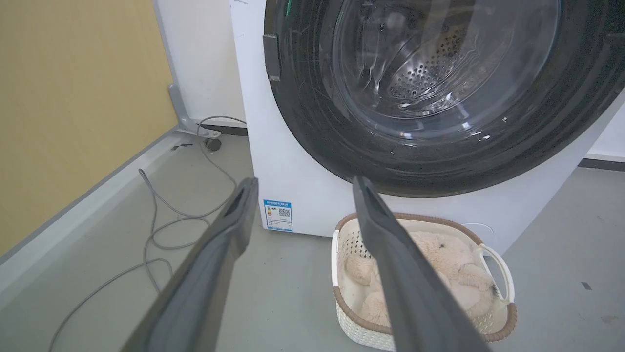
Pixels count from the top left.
Is the perforated steel drum near (429, 73) nearer the camera than the spot at (208, 156), or is it the reverse?
perforated steel drum near (429, 73)
From where this photo was taken, how far away is the spot at (468, 60)? Measure in cm. No need to be exact. Digits only.
38
What's nearer the camera in this picture, the spot at (55, 324) or the spot at (171, 130)?
spot at (55, 324)
Depth of the spot at (192, 113) from the viewer? Measure in cm. No need to be exact. Digits only.
111
What's the z-distance of the spot at (179, 169) from the camera? Measure in cm. No need to be exact. Digits only.
94
What's the range from the camera to the spot at (198, 14)? Measure in cm. No need to be exact. Digits only.
84
Compute the norm of the vector from the perforated steel drum near (429, 73) to the spot at (192, 113). Measure in cm. No need to be exact. Digits only.
104
